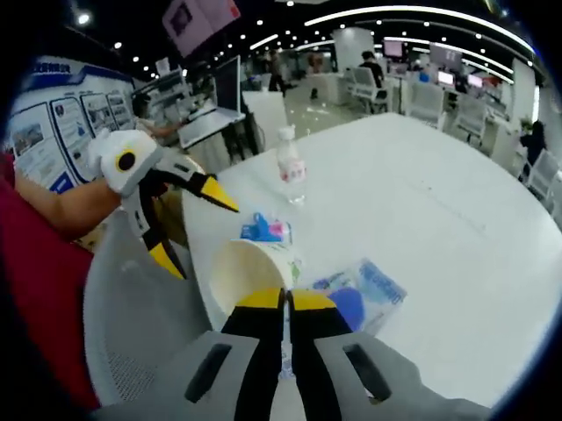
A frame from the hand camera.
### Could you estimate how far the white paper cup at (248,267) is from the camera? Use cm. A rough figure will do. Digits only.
14

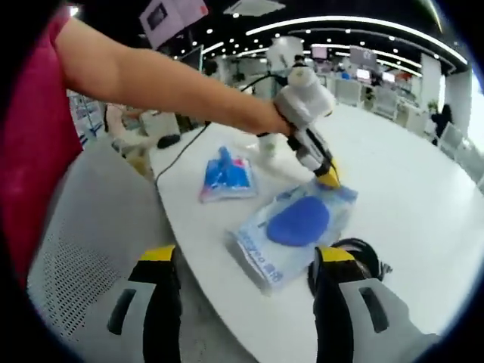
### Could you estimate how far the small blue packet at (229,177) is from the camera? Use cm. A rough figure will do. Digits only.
30

